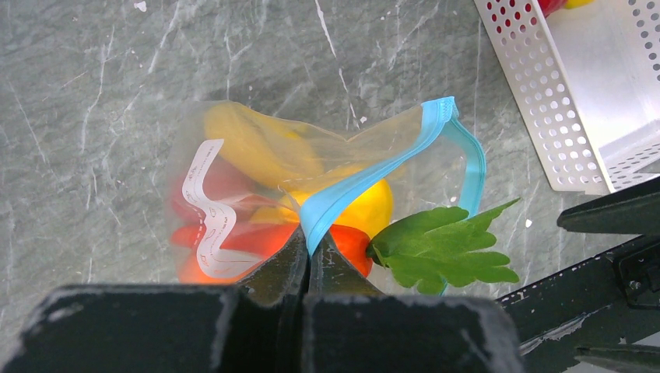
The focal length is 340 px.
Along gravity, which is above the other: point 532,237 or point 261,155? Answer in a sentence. It's point 261,155.
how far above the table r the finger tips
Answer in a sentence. The tips are 8.5 inches up.
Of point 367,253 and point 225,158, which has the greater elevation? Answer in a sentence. Point 367,253 is higher.
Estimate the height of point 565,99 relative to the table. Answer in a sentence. It's 2.9 inches up.
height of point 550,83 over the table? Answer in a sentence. It's 2.4 inches up.
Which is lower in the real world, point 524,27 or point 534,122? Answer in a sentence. It's point 534,122.
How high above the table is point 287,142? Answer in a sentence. Its height is 0.6 inches.
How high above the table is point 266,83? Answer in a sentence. It's 0.0 inches up.
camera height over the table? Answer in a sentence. It's 14.4 inches up.
